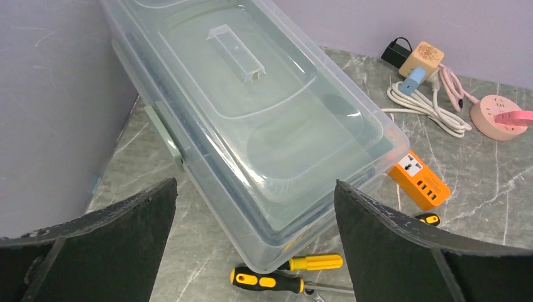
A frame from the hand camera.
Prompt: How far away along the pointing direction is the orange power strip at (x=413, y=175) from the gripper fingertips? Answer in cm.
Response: 18.7 cm or so.

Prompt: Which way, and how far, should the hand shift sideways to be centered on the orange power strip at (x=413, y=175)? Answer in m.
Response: It comes to 0.262 m to the right.

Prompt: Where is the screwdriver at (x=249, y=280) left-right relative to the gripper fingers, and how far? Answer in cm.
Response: 1.7 cm to the left to line up with the screwdriver at (x=249, y=280).

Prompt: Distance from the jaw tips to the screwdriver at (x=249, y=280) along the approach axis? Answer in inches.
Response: 0.7 in from the fingertips.

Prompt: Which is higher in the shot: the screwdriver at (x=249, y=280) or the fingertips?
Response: In the shot, the fingertips appear higher than the screwdriver at (x=249, y=280).

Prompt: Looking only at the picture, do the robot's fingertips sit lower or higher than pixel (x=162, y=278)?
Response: The robot's fingertips are higher in the picture.

